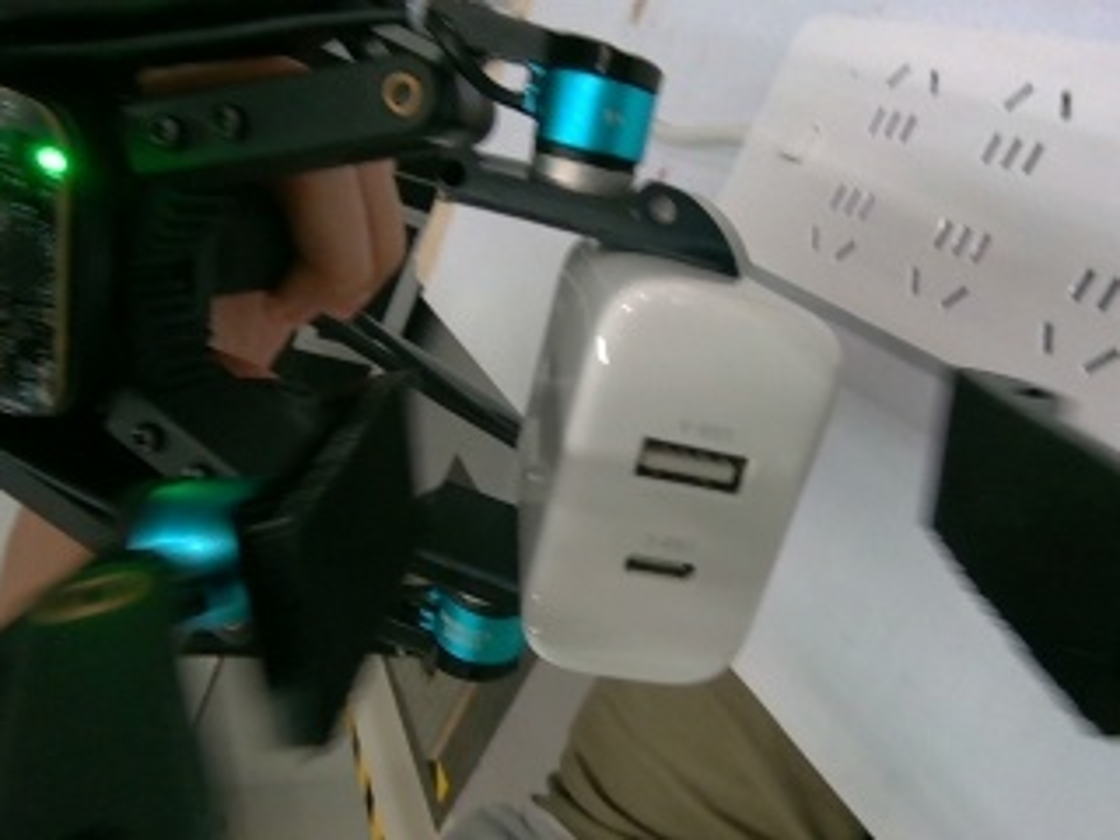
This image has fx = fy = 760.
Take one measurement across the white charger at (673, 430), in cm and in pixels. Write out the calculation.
Real size ≈ 3.9 cm
Edge pixels: (613, 672), (713, 275)
Size in pixels = √((713 − 613)² + (672 − 275)²) = 409 px
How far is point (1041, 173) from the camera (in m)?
0.192
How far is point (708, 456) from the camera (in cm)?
6.7
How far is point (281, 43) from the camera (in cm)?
9.3
